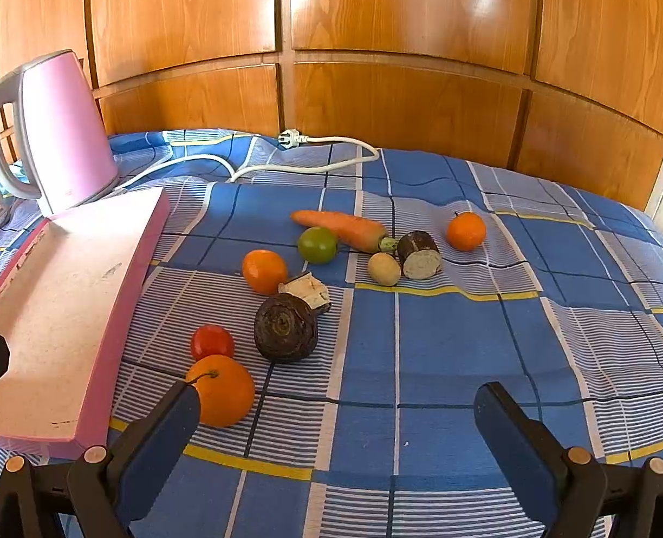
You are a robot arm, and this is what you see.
The distance between the camera and the spot at (x=590, y=362) comes out to 19.6 cm.
The depth at the spot at (x=365, y=485) is 14.3 cm.
Measured from the camera, the spot at (x=393, y=312) is 24.8 cm away.
